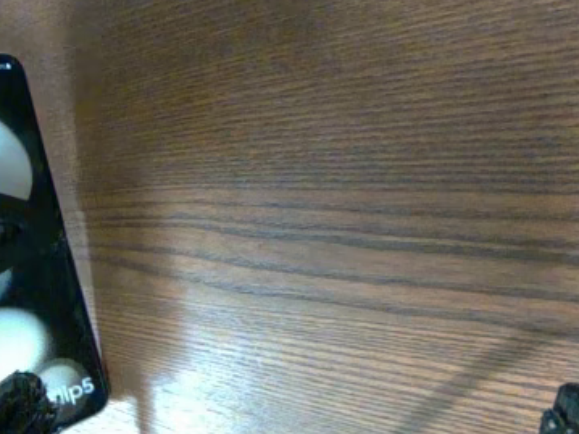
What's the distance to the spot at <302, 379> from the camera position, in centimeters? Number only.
18.5

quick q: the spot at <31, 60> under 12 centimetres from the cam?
no

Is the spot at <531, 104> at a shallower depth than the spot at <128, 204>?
yes

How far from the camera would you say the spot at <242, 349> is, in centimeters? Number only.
19.9

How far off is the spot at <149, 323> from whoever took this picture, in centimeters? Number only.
22.9

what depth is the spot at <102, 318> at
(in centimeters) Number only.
24.8

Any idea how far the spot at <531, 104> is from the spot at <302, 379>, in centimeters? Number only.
11.6

